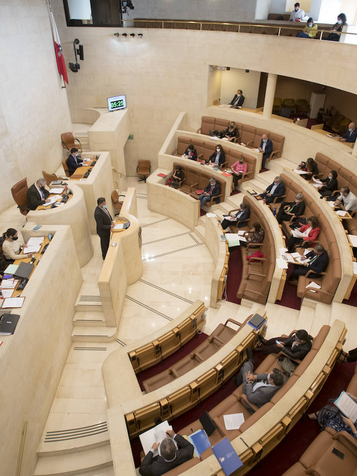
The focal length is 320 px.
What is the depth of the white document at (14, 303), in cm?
473.0
